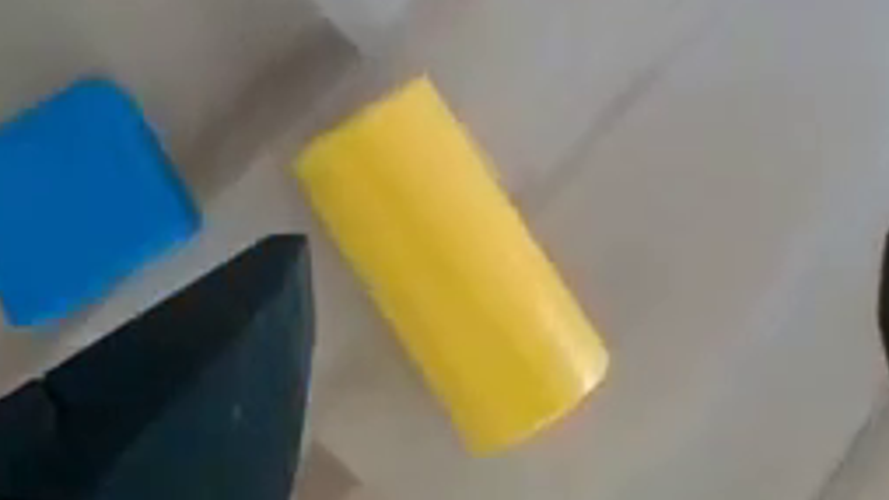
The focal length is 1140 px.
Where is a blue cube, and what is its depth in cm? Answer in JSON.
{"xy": [64, 197], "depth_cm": 17.8}
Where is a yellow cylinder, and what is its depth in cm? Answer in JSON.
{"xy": [484, 312], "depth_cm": 18.8}
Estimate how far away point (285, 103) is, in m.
0.21
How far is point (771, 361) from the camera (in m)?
0.23
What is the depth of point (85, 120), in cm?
18.0
